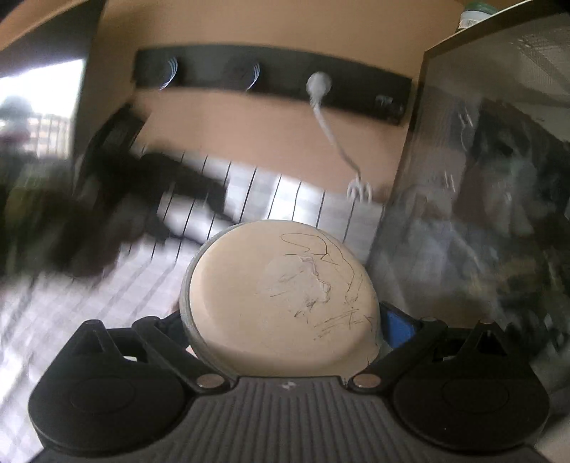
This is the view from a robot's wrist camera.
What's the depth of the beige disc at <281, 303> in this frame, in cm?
Roughly 9.8 cm.
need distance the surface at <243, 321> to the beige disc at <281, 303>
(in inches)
Roughly 0.6 in.
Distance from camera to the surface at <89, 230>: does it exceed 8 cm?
Yes.
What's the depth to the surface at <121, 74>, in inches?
Roughly 14.7 in.
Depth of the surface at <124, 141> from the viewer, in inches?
Roughly 7.3 in.
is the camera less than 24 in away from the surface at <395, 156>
Yes.
